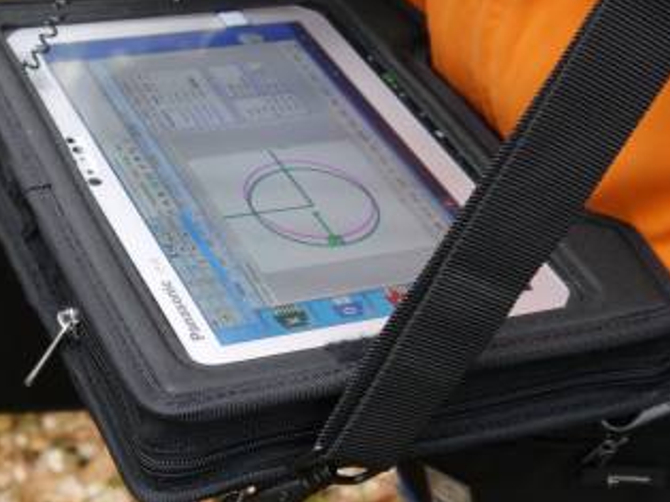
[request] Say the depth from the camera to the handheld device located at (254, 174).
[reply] 0.91 m.
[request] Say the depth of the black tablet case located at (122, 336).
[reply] 0.81 m.
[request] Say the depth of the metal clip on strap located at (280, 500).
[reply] 0.85 m.
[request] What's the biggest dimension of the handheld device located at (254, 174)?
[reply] 0.27 m.
